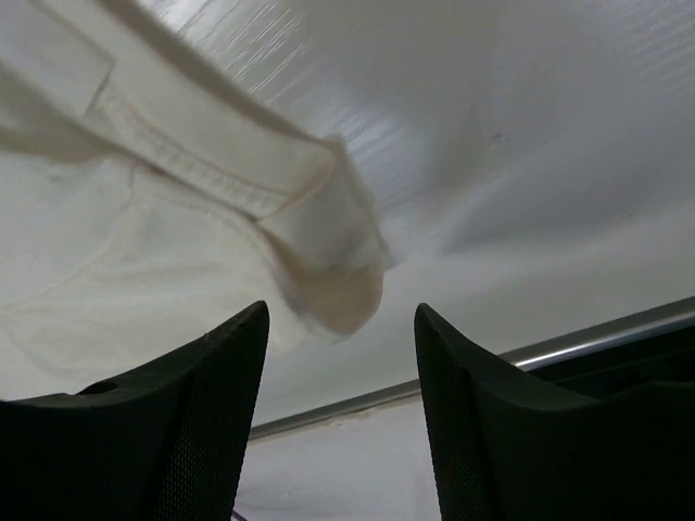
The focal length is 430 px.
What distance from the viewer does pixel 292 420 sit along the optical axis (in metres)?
0.311

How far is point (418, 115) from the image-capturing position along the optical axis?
0.124 metres

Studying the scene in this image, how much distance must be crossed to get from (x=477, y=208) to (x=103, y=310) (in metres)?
0.179

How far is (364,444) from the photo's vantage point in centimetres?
32.1

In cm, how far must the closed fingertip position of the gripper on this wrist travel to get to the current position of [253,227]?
4.5

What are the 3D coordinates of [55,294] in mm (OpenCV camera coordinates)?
(-142, 18, 198)

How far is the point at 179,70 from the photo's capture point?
0.118m

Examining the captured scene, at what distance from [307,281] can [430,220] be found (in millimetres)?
57

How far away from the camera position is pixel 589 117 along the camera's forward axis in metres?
0.121

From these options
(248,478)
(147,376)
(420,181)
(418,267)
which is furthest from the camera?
(248,478)

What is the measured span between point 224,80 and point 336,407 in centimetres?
22.6

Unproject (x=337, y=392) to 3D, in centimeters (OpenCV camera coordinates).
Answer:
(-1.3, 8.6, 27.1)

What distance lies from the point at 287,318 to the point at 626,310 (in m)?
0.151

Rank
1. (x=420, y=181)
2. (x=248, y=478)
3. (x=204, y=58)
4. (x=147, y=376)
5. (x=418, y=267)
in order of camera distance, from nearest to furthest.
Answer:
(x=147, y=376), (x=204, y=58), (x=420, y=181), (x=418, y=267), (x=248, y=478)

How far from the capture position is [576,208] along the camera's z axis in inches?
5.78

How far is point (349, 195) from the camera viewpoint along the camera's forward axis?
0.149 metres

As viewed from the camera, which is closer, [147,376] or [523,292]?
[147,376]

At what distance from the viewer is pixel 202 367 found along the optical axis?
8.9 cm

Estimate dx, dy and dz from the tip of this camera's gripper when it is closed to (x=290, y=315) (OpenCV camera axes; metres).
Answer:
(-0.023, 0.006, 0.036)

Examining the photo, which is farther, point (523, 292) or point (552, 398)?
point (523, 292)

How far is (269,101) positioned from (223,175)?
0.105 ft

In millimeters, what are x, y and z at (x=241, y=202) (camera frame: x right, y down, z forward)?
(-41, -19, 149)

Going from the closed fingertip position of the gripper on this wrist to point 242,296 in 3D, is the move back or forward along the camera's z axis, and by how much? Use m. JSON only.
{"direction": "forward", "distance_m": 0.037}

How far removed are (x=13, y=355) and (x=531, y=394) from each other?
0.292m

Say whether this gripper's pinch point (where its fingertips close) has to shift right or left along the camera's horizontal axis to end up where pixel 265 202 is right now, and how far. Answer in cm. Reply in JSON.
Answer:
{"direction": "left", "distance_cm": 2.6}

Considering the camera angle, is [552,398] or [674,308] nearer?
[552,398]

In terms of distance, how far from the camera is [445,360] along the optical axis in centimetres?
9.5
